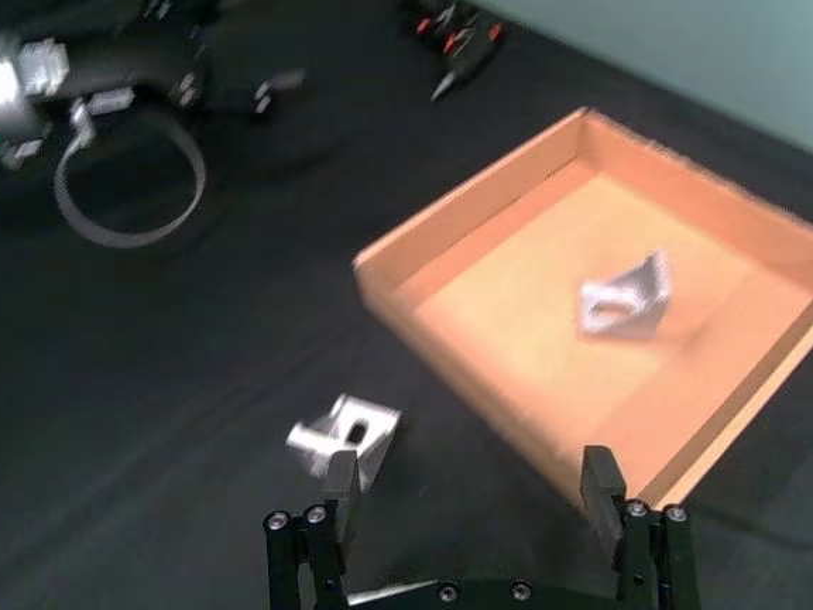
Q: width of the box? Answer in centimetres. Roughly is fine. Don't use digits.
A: twenty centimetres
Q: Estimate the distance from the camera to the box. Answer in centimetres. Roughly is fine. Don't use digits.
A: thirty-five centimetres
